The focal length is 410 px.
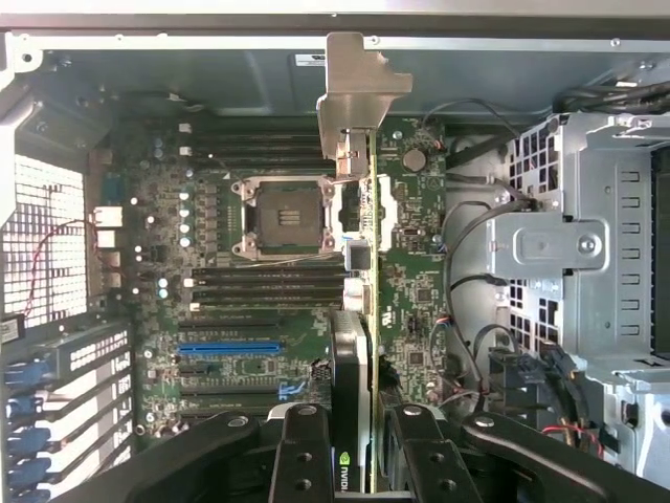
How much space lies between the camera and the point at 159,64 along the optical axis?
0.262 meters

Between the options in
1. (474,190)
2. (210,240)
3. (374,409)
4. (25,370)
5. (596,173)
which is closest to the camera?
(374,409)

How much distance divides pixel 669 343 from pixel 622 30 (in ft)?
0.731

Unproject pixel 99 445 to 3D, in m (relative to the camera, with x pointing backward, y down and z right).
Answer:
(-0.315, 0.146, -0.181)

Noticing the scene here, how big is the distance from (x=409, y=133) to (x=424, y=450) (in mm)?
331

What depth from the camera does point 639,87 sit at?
281mm

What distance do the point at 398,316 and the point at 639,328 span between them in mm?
185

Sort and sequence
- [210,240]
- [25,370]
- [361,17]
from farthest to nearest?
1. [210,240]
2. [25,370]
3. [361,17]

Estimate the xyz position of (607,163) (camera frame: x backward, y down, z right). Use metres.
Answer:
(-0.301, -0.068, 0.202)

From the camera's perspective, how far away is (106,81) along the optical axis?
28.7cm

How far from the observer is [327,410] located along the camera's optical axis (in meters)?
0.117

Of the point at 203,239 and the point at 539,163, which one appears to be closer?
the point at 539,163

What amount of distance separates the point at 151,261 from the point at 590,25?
0.366m

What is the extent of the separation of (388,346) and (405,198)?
13.6 cm

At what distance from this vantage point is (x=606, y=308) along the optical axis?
11.96 inches

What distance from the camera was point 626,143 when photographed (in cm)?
28.7

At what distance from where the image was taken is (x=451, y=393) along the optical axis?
1.241 feet

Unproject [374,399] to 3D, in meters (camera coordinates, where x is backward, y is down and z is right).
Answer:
(-0.128, 0.045, 0.012)

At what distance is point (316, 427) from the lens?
0.097 m

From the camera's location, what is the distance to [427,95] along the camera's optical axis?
1.072 feet

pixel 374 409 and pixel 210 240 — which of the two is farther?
pixel 210 240

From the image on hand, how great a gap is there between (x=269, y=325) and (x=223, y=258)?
73 millimetres

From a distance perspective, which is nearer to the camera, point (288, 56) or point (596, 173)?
point (288, 56)
